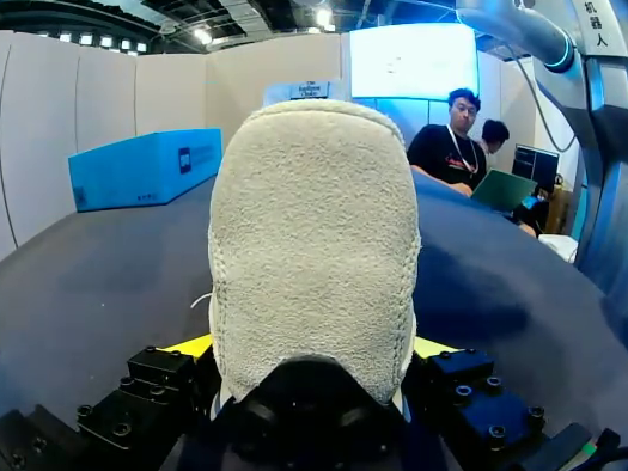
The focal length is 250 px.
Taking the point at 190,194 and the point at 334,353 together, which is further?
the point at 190,194

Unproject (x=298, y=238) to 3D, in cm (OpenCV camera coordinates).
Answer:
(-0.4, 0.1, 7.0)

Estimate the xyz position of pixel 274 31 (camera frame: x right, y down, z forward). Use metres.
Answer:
(-0.734, -3.872, 3.602)

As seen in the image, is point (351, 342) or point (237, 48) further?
point (237, 48)

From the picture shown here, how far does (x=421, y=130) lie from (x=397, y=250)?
1.574 metres

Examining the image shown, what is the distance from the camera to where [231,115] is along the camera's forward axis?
2.326 m

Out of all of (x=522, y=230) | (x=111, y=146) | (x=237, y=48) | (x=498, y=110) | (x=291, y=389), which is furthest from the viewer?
(x=237, y=48)

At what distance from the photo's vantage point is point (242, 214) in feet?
0.233

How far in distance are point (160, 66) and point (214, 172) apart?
2.300 meters

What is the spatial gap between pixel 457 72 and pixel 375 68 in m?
0.677

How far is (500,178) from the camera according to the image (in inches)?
31.80

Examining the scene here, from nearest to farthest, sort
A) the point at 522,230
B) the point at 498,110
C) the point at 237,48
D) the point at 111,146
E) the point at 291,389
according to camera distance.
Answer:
the point at 291,389
the point at 522,230
the point at 111,146
the point at 498,110
the point at 237,48

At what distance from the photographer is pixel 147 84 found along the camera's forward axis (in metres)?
1.781

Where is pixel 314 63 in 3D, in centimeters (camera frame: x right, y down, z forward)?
(0.3, -161.2, 198.2)

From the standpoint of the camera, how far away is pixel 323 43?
74.11 inches

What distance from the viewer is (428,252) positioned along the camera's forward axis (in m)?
0.254

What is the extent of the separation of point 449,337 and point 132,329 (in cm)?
22.1

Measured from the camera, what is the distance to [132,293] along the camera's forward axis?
0.577 feet

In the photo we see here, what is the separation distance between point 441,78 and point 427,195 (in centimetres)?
153.4

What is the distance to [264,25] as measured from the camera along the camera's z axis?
3.542m

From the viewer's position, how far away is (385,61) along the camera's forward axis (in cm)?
159.4

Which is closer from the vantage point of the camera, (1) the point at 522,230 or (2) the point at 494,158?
(1) the point at 522,230

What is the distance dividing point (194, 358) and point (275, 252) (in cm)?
5.4
